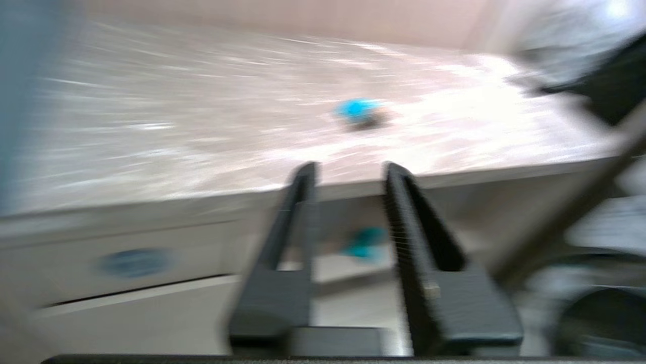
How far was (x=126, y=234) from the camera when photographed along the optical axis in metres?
0.416
